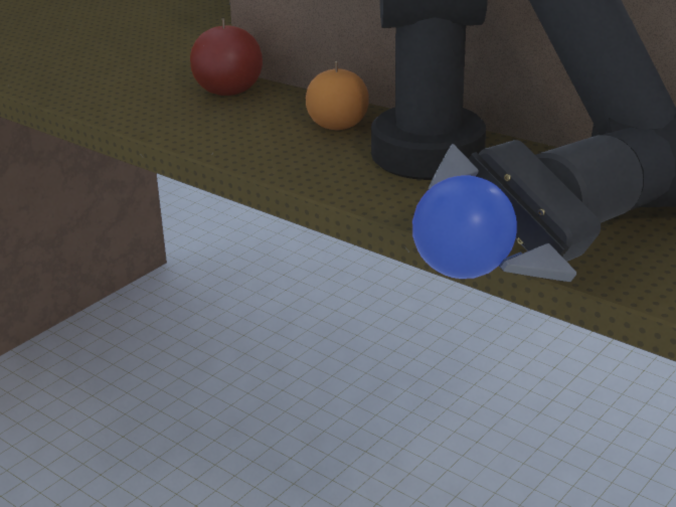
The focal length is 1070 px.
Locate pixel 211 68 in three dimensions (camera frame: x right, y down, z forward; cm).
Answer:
(-13.0, -19.0, 110.3)

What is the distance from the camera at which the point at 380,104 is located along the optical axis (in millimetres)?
1108

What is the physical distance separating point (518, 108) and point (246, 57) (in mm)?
287

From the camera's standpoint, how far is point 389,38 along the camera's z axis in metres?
1.067

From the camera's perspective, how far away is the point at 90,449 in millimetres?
2013

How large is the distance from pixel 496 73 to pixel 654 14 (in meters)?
0.162

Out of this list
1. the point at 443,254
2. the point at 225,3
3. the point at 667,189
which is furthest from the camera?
the point at 225,3

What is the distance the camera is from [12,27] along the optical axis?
1374mm

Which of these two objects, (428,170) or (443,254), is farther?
(428,170)

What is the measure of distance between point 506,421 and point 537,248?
55.44 inches

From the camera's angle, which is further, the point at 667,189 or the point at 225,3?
the point at 225,3

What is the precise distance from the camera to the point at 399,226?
0.880 m

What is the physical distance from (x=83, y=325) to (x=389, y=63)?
4.874 feet

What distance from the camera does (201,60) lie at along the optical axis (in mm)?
1107

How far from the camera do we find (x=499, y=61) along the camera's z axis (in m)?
1.007

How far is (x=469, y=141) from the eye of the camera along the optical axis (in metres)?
0.947

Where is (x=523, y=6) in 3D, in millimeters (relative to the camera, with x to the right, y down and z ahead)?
(166, -221, 969)

